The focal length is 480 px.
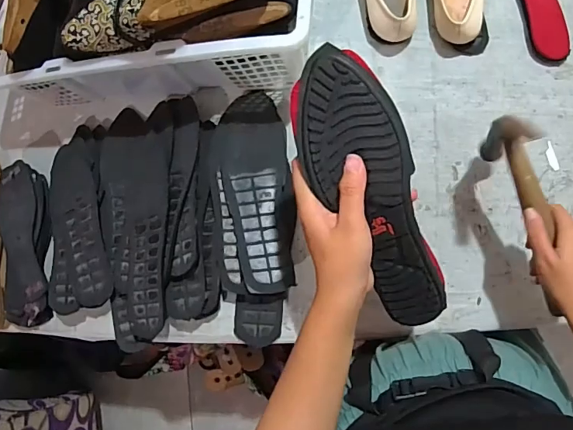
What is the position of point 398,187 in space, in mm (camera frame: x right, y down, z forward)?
(87, -22, 364)

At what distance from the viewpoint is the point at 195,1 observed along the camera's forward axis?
42.9 cm

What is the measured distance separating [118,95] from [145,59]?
0.664 feet

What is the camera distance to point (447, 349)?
0.413 meters

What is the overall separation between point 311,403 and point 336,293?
3.64 inches

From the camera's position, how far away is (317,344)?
37.0 cm

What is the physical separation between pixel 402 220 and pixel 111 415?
132.9 centimetres

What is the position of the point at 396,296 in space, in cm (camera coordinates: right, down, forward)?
(9.4, 7.0, 40.0)

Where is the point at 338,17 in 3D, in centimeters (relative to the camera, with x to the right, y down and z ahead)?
(6.4, -27.5, 62.6)

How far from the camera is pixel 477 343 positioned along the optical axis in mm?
413

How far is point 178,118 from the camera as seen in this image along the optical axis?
2.005 feet

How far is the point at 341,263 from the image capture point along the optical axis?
0.367 meters

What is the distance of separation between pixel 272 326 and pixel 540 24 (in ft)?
1.723

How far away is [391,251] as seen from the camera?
0.385 meters

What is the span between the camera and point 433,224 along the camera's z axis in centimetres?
54.4

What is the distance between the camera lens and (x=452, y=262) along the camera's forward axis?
0.530m
